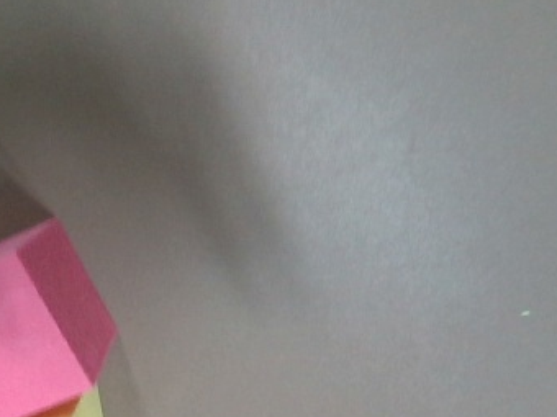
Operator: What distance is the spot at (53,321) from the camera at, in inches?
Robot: 8.8
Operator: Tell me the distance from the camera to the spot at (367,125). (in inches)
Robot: 10.9
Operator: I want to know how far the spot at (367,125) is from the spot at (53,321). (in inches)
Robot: 6.0
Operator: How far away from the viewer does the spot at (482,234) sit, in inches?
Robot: 11.4
